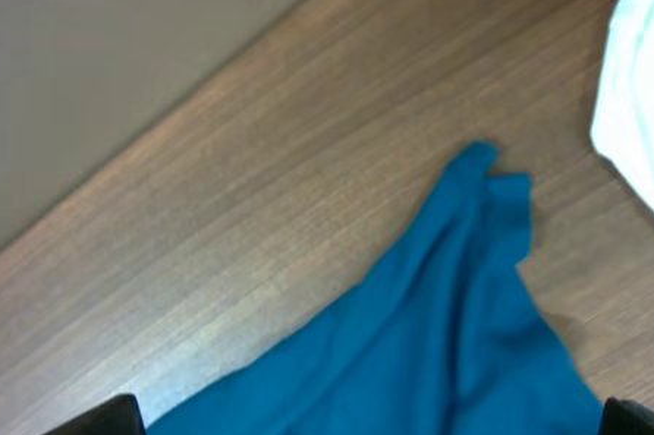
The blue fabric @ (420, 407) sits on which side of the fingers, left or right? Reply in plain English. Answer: Going by the photo, right.
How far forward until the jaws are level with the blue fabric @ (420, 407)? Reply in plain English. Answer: It's 17.3 cm.
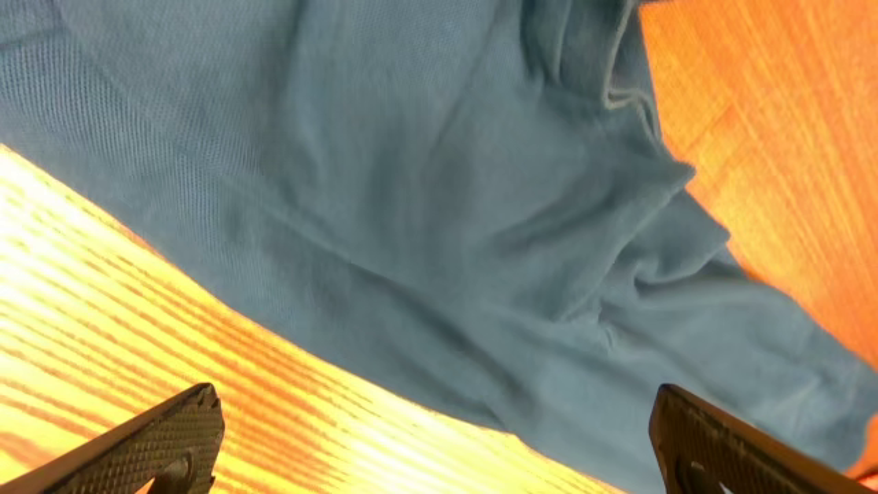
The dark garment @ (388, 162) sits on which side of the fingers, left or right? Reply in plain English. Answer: Going by the photo, left.
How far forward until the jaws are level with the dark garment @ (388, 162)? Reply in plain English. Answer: It's 11.7 cm.
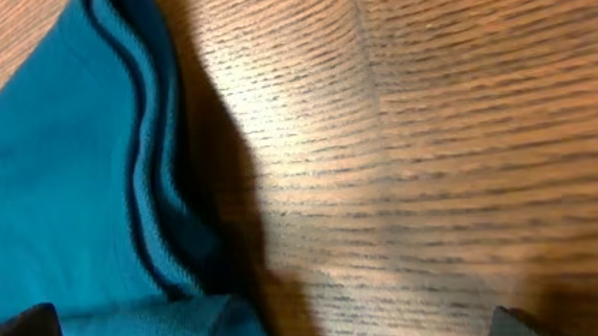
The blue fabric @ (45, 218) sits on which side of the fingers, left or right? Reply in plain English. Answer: Going by the photo, left.
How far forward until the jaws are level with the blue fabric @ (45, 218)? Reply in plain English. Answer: It's 9.4 cm.
